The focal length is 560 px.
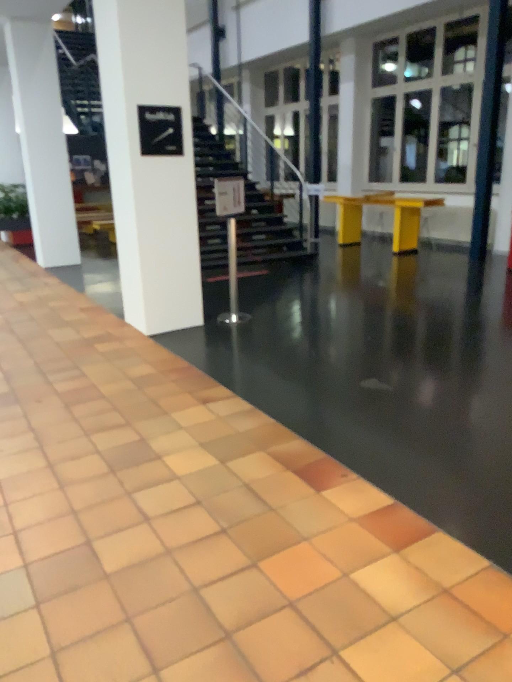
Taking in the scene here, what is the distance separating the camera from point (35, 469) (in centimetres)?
289

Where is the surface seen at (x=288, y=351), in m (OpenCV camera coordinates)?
(0.27, 0.15, 4.59)

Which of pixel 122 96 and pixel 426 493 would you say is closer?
pixel 426 493

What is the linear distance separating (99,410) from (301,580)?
197 cm

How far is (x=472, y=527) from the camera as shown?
2301 millimetres

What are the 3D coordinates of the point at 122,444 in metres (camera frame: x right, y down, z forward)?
(-0.74, 0.62, 3.12)

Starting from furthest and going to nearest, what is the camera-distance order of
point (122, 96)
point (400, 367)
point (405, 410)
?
point (122, 96) > point (400, 367) > point (405, 410)

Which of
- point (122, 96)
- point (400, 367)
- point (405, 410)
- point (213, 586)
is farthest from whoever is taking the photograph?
point (122, 96)

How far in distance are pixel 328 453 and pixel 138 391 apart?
1506 millimetres

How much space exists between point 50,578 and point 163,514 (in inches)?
21.0

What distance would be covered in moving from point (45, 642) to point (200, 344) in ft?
10.7

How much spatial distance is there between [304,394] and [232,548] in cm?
163

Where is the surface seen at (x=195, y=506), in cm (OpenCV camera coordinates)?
(-27, 78, 253)

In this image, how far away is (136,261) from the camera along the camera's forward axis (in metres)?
4.98

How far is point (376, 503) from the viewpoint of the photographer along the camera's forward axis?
8.22ft

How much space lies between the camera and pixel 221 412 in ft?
11.4

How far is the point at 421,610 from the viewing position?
6.20ft

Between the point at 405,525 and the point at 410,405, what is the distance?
1.27 metres

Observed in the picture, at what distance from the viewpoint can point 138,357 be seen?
454 cm

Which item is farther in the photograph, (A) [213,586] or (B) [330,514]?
(B) [330,514]

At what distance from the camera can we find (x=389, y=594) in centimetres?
196

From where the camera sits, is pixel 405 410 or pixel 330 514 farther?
pixel 405 410

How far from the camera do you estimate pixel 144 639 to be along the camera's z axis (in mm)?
1811
